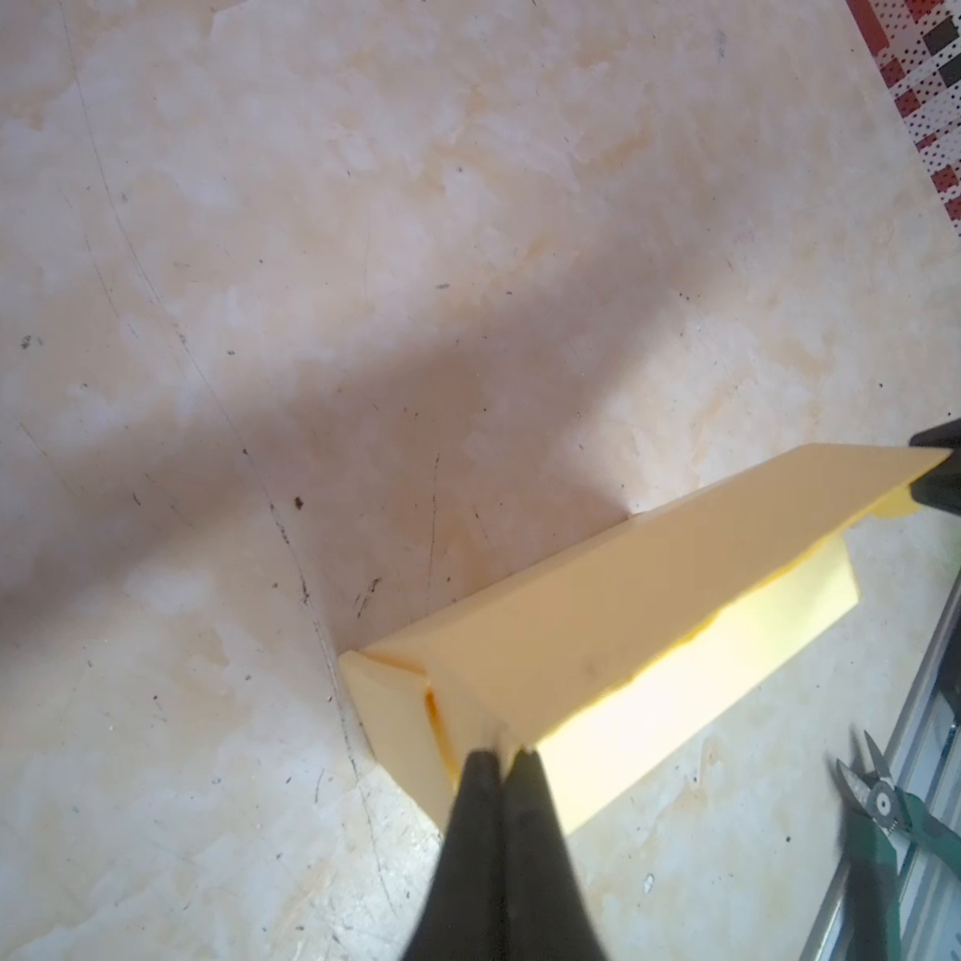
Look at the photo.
To grasp the pliers, the jaws have to slide right.
In the pointing direction, the distance still to close between the jaws and the pliers is 133 mm.
In the tool frame, the up-or-down offset from the tool line to the pliers is 212 mm down.
